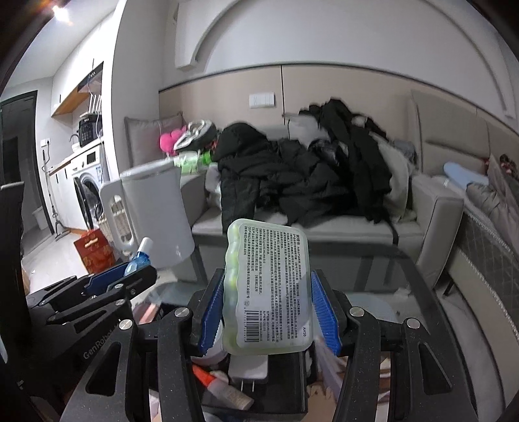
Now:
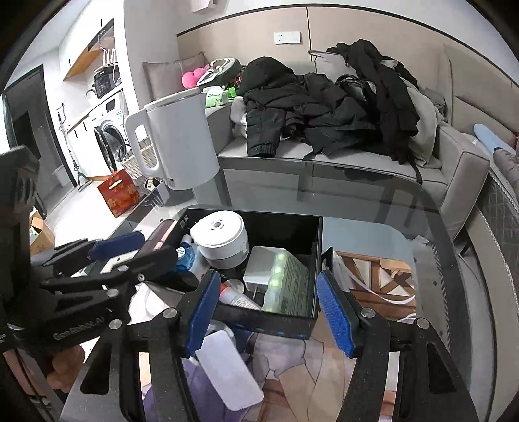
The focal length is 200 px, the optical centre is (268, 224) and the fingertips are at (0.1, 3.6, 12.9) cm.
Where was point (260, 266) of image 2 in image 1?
[243, 367]
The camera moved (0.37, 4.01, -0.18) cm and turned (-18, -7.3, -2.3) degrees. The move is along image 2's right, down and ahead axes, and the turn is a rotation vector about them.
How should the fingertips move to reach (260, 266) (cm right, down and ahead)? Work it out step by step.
Same point in image 1: (243, 367)
Lens distortion: too large to triangulate
Depth by eye ≈ 23.0 cm
Right of the camera = (x - centre x) * depth / focal length = (260 - 268) * 23.0 / 200 = -0.9 cm
Down from the camera = (y - centre y) * depth / focal length = (266 - 224) * 23.0 / 200 = 4.8 cm
From the fingertips = (right, down, depth) - fingertips = (-0.9, 4.8, 23.0) - (0.1, 3.6, 12.9) = (-1.0, 1.2, 10.1) cm
Between the fingers? no
